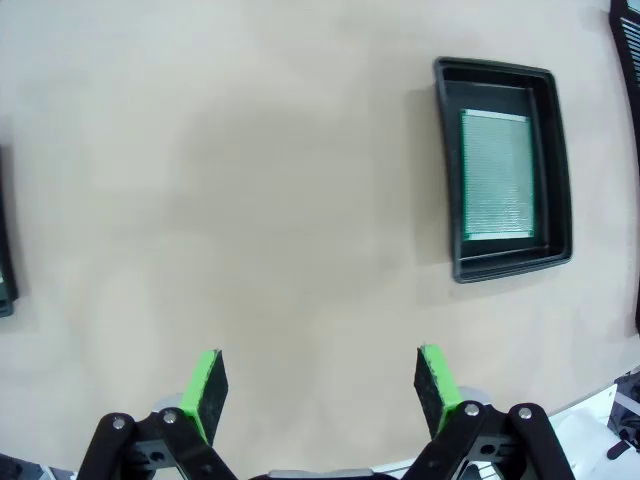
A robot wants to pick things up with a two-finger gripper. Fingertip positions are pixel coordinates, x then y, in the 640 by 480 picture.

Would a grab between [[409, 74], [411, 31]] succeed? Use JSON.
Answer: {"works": false, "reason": "slips"}

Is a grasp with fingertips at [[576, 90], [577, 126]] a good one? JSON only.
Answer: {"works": false, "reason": "misses"}

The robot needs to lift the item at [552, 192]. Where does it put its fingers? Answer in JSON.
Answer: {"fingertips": [[413, 217], [468, 174]]}

